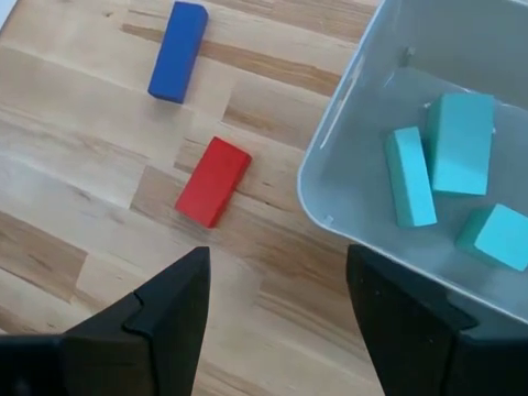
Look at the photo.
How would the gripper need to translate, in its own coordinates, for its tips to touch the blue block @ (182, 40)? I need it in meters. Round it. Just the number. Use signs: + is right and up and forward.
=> -0.06, 0.07, 0.20
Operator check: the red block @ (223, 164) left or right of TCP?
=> left
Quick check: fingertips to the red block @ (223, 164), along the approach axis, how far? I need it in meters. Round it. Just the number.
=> 0.15
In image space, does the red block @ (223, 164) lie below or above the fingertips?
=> above
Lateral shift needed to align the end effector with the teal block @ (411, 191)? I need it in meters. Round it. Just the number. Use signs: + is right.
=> 0.09
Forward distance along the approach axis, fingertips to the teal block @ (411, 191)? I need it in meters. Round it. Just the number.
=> 0.11
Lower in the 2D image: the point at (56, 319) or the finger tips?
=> the point at (56, 319)
